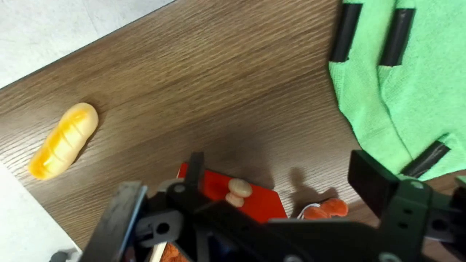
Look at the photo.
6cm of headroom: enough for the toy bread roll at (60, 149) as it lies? Yes
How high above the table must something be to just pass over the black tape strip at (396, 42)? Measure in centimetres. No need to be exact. 2cm
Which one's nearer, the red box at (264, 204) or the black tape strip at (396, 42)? The black tape strip
